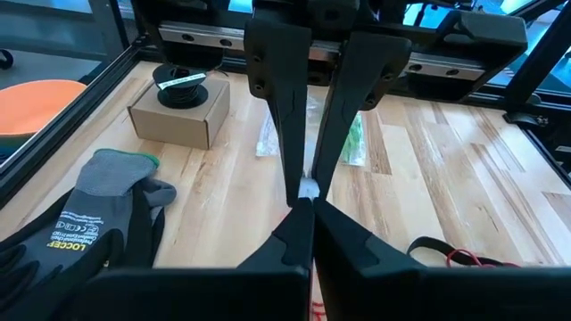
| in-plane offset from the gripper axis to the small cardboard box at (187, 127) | Left 14 cm and down 3 cm. |
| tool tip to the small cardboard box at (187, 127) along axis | 28 cm. |
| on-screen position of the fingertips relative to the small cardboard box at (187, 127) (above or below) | Below. |
